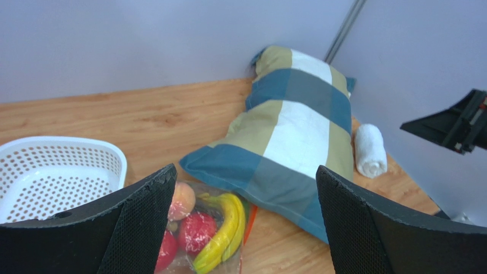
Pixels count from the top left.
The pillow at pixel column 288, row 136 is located 42.2 centimeters from the end effector's fingertips.
